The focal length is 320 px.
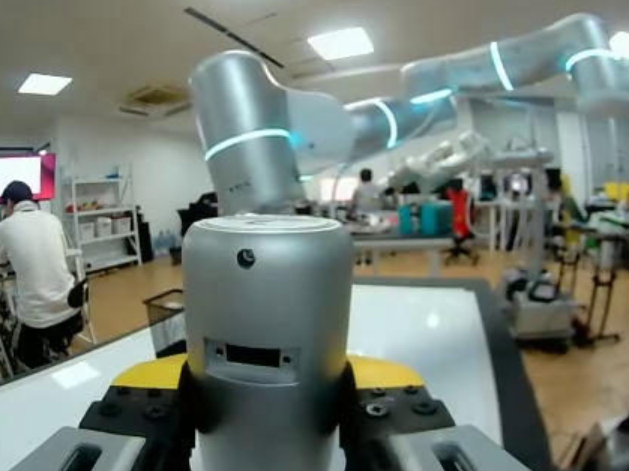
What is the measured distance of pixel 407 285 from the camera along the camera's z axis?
2.556 feet

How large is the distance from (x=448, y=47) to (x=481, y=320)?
3.665 metres

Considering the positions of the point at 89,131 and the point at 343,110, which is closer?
the point at 343,110

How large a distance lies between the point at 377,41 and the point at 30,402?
3765 mm

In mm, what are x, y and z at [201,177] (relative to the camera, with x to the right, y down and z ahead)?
(-2259, -1167, 6067)

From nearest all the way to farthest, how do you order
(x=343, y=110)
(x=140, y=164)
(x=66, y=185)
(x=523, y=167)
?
(x=343, y=110)
(x=523, y=167)
(x=66, y=185)
(x=140, y=164)

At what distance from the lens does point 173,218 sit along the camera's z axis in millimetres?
5546

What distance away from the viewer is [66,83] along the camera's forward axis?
2603mm

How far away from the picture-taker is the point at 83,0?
141.7 centimetres

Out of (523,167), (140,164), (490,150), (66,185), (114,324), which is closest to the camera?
(490,150)

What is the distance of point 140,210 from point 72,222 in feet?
4.341

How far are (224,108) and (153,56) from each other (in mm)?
3353

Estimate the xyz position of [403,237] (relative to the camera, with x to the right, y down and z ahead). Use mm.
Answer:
(472, 15, 1650)

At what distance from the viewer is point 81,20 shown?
164.1 centimetres

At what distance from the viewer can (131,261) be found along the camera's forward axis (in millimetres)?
4809

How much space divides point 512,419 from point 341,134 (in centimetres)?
40.3

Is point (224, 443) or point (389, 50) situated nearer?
point (224, 443)

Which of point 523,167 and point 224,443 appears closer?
point 224,443

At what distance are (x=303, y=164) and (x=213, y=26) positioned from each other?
110.30 inches

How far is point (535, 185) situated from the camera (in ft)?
5.995

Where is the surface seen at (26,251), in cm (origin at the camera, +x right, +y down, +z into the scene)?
(-134.1, 9.5, 103.9)

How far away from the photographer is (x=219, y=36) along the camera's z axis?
101.96 inches

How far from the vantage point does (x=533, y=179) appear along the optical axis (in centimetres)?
183.5
